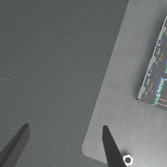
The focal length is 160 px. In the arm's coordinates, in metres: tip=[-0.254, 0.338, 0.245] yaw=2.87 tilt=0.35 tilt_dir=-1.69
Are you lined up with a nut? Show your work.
Nut: at (130, 160)
Spot straight below the gripper: (77, 113)
Error right in the picture ≈ 0.093 m
Error up in the picture ≈ -0.078 m
Picture right, in the arm's axes = (cos(yaw), sin(yaw)) = (cos(2.87), sin(2.87)) = (-0.963, 0.268)
Picture up, in the arm's axes = (-sin(yaw), cos(yaw)) = (-0.268, -0.963)
Move = error right * picture right + error up * picture up = 0.093 * (-0.963, 0.268) + (-0.078) * (-0.268, -0.963) = (-0.069, 0.100) m
Target = tip + move = (-0.254, 0.338) + (-0.069, 0.100) = (-0.323, 0.438) m
Length of the move = sqrt((-0.069)^2 + 0.100^2) = 0.121 m
Lined up (within 0.02 m)? 0.121 >= 0.02, so no
